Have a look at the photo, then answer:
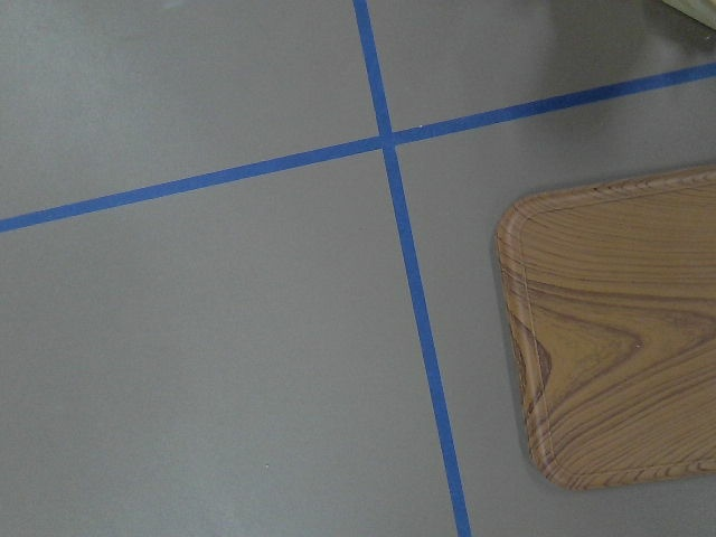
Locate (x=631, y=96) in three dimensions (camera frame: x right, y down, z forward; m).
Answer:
(0.200, -0.127, 0.378)

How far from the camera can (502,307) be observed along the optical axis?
15.43 inches

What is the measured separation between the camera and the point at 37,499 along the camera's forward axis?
435mm

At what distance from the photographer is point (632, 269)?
1.209ft

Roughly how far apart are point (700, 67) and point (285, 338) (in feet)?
1.20

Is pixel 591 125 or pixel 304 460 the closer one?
pixel 591 125

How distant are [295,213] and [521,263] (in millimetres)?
174

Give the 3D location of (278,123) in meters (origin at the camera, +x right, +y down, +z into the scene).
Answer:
(-0.062, -0.114, 0.404)

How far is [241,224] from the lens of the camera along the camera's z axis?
16.13 inches

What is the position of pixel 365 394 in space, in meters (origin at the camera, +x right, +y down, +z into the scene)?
(0.006, 0.097, 0.405)

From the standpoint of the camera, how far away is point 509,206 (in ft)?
1.27

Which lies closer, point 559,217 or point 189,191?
point 559,217

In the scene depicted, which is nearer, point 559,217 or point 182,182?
point 559,217

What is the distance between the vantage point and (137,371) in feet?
1.39

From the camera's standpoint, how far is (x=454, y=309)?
0.40m

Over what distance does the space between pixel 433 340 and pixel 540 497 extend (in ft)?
0.47

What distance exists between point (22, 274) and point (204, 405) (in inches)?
7.36

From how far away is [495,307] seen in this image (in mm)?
392

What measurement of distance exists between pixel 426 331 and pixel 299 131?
18.3 centimetres

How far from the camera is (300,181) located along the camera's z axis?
404 mm

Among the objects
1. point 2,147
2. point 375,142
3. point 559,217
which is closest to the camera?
point 559,217

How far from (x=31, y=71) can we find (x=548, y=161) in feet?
1.37

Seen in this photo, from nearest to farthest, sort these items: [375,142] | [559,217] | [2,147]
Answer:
[559,217] → [375,142] → [2,147]
